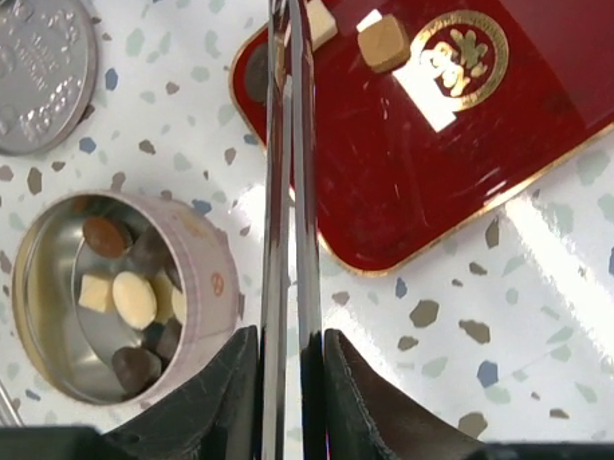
<question>Would packing the gold emblem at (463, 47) away shrink the tally of items left of the gripper in the camera's view? Answer in JSON.</question>
<answer>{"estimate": "no"}</answer>
<question>Which side of the gold emblem would you tap to send it away from the middle of the picture, right or left? Answer in JSON.</question>
<answer>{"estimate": "left"}</answer>
